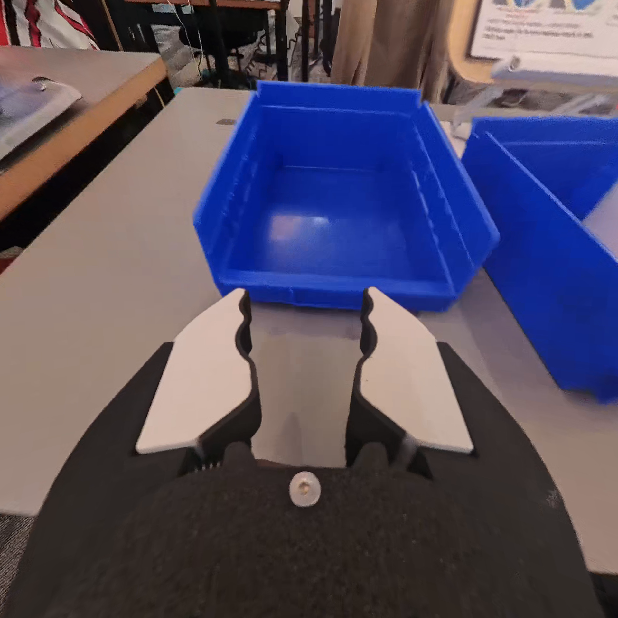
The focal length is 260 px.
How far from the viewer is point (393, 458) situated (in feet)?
0.221

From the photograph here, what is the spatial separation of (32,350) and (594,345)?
456 mm

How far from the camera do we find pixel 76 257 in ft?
0.960

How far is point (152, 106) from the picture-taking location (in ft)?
2.085

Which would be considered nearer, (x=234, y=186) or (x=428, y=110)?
(x=234, y=186)

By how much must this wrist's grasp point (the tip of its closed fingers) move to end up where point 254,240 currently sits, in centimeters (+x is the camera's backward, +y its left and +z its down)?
(-16.9, 6.4, -7.3)

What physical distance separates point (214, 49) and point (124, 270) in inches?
106.17

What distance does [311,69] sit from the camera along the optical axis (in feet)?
8.806

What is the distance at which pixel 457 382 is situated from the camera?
7.5 cm

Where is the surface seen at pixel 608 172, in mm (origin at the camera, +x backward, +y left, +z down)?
(-336, -388, -177)

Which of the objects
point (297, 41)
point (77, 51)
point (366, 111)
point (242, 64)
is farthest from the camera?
point (242, 64)

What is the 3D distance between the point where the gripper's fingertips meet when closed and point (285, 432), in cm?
12.0

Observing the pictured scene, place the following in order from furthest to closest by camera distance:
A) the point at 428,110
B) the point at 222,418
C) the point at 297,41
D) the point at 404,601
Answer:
the point at 297,41, the point at 428,110, the point at 222,418, the point at 404,601

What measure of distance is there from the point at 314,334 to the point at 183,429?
0.188 m

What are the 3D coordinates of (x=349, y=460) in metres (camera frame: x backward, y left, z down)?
(-0.191, -0.029, 0.111)

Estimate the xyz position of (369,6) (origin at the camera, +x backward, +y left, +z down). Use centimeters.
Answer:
(-110.5, -25.6, -129.0)

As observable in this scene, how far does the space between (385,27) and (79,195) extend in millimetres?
1659

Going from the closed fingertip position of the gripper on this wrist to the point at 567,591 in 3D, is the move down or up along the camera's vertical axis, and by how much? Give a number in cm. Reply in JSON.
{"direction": "down", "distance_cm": 5.4}

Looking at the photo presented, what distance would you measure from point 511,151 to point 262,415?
415 mm

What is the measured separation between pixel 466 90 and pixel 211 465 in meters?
2.631

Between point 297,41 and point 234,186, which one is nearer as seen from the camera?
point 234,186

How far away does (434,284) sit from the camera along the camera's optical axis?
221 mm

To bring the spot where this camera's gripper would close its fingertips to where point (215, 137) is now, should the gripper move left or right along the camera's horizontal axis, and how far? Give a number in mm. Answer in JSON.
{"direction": "left", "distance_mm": 165}

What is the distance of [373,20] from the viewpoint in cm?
114.4

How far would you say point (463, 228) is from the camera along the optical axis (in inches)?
8.43

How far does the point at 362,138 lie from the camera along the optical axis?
1.230 feet

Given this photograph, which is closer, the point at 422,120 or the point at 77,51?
the point at 422,120
